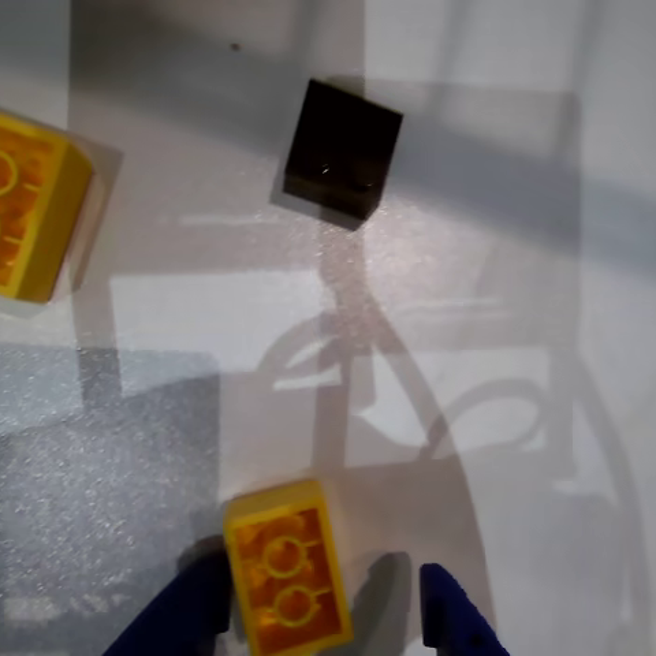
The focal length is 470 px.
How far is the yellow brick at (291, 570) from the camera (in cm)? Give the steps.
True size: about 1.8 cm
Opposite edges: (234, 582), (336, 561)
Size in pixels = sqrt((336 - 234)^2 + (582 - 561)^2) = 104 px
Distance = focal length * true size / size in pixels = 470 * 1.8 / 104 = 8.1 cm
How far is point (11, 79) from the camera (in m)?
0.085
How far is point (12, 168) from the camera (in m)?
0.077
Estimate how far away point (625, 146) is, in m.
0.110
